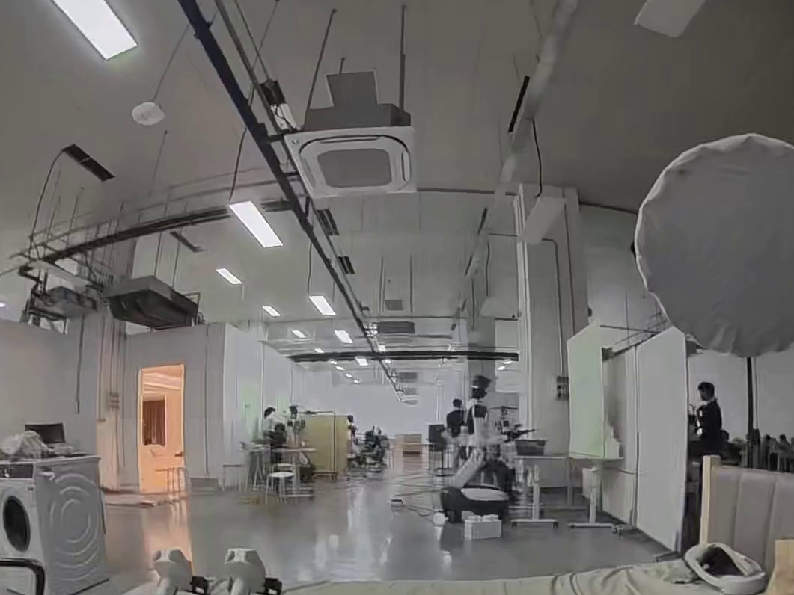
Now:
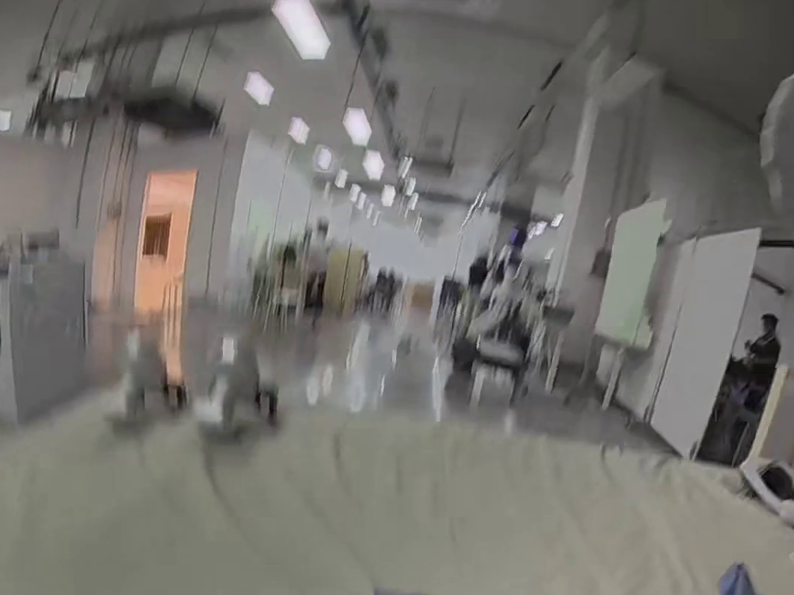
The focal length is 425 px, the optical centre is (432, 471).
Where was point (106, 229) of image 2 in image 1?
[107, 417]
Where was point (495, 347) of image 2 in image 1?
[479, 491]
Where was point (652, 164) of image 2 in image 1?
[587, 280]
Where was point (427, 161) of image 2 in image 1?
[391, 321]
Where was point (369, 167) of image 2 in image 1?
[340, 335]
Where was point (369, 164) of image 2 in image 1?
[339, 332]
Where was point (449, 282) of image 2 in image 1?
[434, 429]
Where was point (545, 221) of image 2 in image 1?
[510, 355]
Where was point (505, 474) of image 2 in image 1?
out of view
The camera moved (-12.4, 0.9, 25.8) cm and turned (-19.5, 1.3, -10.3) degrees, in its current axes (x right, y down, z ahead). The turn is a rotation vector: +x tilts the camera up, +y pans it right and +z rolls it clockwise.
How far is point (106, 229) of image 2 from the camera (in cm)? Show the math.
Same point in image 1: (107, 417)
Lens distortion: too large to triangulate
Depth by eye ≈ 470.1 cm
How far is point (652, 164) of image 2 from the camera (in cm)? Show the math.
Same point in image 1: (587, 280)
Lens distortion: too large to triangulate
Depth by eye ≈ 461.8 cm
